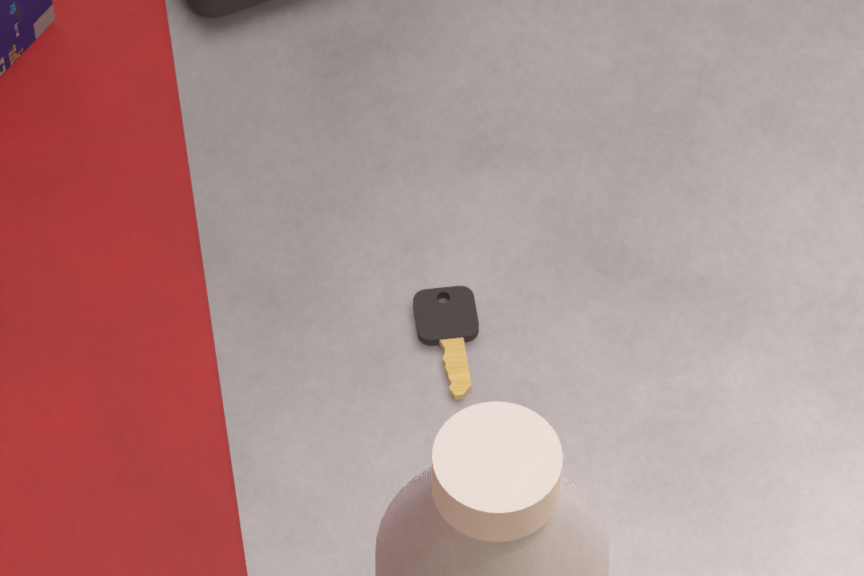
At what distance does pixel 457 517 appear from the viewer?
665 millimetres

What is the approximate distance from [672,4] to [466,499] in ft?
1.034

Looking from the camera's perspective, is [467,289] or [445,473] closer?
[445,473]

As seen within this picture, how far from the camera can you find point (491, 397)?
84.7cm

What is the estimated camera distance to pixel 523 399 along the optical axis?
0.847 m

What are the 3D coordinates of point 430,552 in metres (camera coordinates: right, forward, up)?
(0.000, 0.681, -0.062)

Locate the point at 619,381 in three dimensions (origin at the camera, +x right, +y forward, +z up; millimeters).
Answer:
(55, 851, -27)

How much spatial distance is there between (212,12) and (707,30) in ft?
0.517

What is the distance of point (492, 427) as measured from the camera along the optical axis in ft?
2.200

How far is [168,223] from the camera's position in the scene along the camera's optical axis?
2.895 ft

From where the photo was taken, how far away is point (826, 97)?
2.992 ft

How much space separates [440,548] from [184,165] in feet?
0.823

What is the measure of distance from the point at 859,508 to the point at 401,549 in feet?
0.615

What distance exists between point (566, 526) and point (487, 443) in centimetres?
3.2

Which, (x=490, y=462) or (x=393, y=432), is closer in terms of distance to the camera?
(x=490, y=462)

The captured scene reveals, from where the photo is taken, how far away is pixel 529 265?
0.874 m

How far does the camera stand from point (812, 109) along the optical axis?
2.983ft

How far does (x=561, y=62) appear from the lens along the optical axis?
919 mm

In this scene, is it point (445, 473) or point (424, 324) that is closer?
point (445, 473)

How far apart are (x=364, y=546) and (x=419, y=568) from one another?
0.442 ft

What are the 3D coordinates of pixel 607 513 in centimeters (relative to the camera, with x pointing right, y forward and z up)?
(5.0, 82.5, -6.4)
